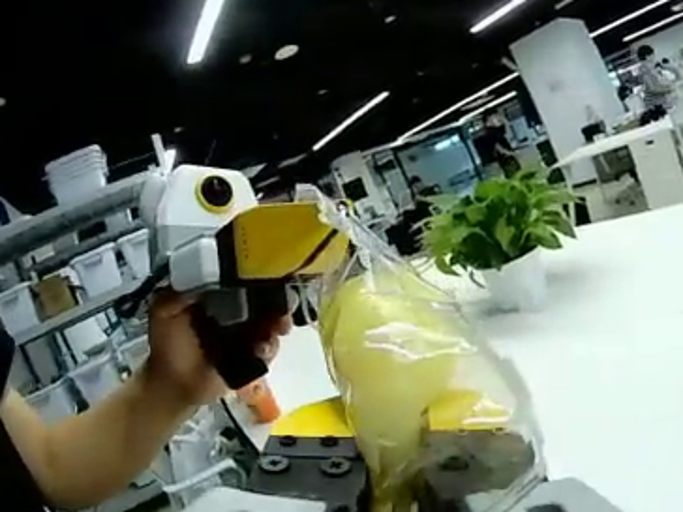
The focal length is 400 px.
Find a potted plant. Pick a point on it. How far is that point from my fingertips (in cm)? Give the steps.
Where the fingertips would meet: pixel (426, 379), depth ≈ 12.8 cm
Potted plant: pixel (488, 233), depth ≈ 83.3 cm
Forward = object depth − fingertip depth = 83.3 − 12.8 = 70.5 cm
Right of the fingertips ≈ 19.3 cm
Down from the fingertips ≈ -2.2 cm
Distance = √(forward² + right² + down²) = √(70.5² + 19.3² + (-2.2)²) = 73.1 cm
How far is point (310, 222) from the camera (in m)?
0.136
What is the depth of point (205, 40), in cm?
229.2
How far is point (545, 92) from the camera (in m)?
5.426
